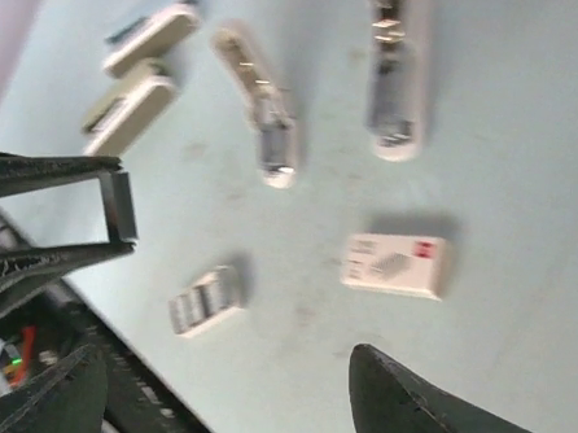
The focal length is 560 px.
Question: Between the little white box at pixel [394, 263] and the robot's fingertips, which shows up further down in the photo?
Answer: The robot's fingertips.

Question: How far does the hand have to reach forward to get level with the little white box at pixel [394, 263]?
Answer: About 12.2 centimetres.

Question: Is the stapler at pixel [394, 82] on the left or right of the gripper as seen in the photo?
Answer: Right.

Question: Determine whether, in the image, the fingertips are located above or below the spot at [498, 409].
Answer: Above.

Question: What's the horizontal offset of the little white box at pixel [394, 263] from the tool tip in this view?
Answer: Right 9.2 centimetres.

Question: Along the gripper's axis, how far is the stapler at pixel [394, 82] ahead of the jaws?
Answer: About 20.9 centimetres.

